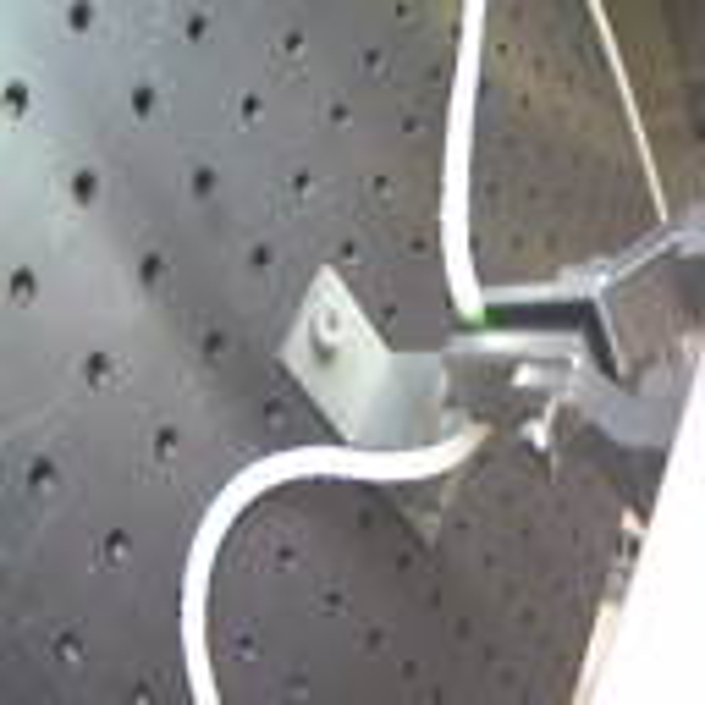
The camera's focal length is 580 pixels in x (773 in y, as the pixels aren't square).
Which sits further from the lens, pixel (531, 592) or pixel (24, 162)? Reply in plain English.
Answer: Comparing pixel (24, 162) with pixel (531, 592), the object at greater depth is pixel (531, 592).
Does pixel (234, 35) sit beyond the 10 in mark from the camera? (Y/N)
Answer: N.
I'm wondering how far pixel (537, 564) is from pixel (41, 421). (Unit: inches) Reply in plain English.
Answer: From pixel (41, 421) to pixel (537, 564) it is 9.3 in.
